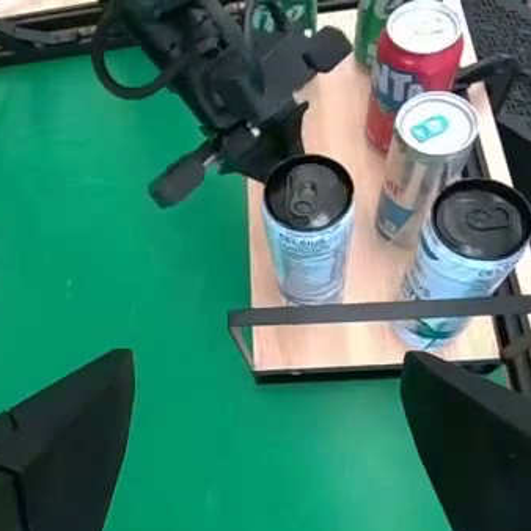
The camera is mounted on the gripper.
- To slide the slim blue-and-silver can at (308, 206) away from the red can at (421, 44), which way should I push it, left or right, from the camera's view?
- left
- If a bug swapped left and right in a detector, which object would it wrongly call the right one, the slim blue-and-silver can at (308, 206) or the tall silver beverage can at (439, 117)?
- the slim blue-and-silver can
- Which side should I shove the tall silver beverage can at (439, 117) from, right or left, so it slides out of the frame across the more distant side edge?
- right
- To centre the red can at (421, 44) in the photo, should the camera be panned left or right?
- right
